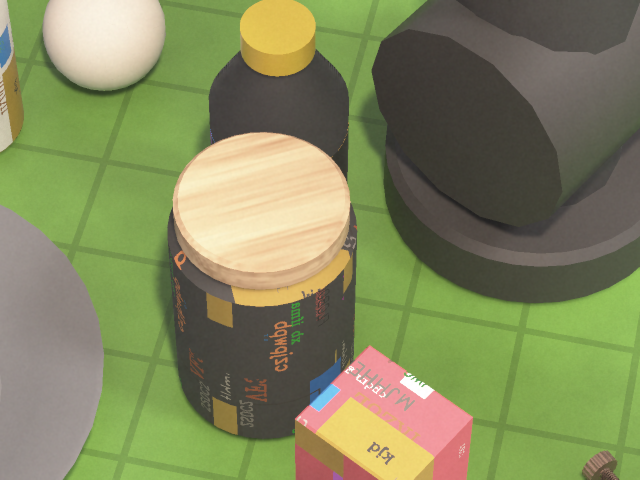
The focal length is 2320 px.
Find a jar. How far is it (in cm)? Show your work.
Position in the image: (261, 280)
Edge pixels: (171, 285), (355, 285)
Size in the image = 355 - 171 = 184 px
Actual size: about 7.3 cm
Distance = focal length * actual size / size in the image = 2320 * 7.3 / 184 = 92.0 cm
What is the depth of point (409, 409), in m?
0.745
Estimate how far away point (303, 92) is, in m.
0.928
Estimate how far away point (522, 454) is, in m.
0.970
